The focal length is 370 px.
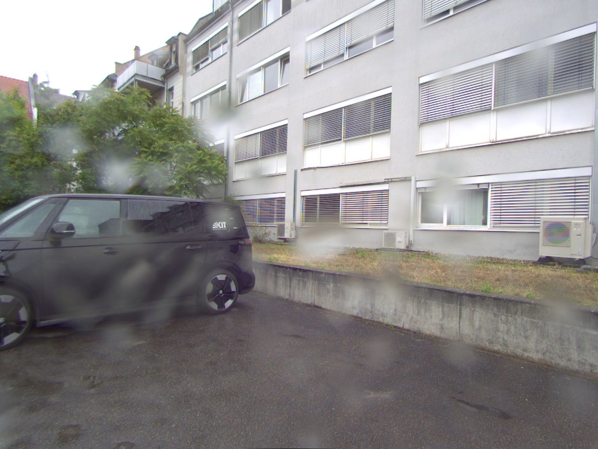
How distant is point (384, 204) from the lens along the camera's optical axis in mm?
12269

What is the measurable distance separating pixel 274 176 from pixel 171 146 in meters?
4.60

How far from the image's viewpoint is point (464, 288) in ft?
16.2

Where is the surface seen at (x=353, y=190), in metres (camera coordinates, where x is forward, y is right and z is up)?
(13.16, 1.95, 1.17)

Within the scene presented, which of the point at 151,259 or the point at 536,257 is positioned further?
the point at 536,257

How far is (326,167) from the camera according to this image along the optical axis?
14.1 m

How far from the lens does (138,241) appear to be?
529cm

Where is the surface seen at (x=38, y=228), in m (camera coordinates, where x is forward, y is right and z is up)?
(4.51, -3.22, -0.04)

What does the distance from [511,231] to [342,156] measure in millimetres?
6285

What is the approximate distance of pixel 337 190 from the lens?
1388 cm

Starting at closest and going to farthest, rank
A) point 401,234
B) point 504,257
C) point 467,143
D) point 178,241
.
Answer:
point 178,241, point 504,257, point 467,143, point 401,234

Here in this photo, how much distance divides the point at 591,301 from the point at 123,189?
17569 millimetres

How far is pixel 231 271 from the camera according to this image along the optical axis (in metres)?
6.46

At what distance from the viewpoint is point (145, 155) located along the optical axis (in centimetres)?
1456

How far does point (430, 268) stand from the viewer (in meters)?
6.71

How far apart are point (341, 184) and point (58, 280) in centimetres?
1023

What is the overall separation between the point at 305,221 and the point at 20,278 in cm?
1142

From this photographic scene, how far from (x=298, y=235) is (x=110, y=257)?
10502 mm

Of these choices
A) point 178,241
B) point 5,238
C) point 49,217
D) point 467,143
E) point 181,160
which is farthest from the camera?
point 181,160

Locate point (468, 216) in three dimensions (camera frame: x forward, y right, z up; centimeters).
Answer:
(1051, 480, 21)

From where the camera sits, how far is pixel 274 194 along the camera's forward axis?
16.4 m

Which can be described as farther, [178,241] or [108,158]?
[108,158]

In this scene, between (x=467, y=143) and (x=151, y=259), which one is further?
(x=467, y=143)
